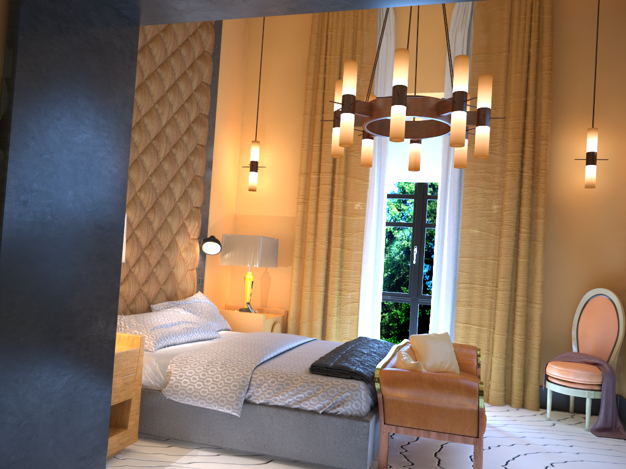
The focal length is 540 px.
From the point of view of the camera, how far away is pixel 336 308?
545 centimetres

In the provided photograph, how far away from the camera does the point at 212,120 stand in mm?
5310

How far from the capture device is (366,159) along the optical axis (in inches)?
158

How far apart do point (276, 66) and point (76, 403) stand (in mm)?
4800

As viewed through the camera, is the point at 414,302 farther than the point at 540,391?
Yes

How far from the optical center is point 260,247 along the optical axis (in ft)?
17.0

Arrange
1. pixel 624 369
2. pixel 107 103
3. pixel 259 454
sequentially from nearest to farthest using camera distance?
pixel 107 103 < pixel 259 454 < pixel 624 369

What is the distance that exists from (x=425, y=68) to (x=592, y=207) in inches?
83.1

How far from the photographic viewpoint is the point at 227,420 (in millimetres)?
3277

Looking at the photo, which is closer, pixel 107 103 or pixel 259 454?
pixel 107 103

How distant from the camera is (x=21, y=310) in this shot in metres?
1.68

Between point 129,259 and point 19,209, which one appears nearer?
point 19,209

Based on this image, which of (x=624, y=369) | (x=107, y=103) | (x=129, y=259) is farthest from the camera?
(x=624, y=369)

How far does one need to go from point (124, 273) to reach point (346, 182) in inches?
96.9

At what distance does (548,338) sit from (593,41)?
2808 mm

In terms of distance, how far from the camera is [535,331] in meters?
4.91

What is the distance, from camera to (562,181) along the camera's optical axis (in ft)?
16.7

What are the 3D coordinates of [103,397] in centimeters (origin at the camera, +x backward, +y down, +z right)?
(-209, 58, -81)

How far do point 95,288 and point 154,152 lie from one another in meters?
2.53

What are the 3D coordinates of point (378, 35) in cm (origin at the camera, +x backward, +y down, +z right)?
(-557, -216, 67)

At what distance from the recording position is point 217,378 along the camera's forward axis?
3.29 m

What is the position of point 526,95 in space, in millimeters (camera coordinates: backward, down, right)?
(-5051, -1402, 1985)

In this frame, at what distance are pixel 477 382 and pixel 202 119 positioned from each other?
341 centimetres
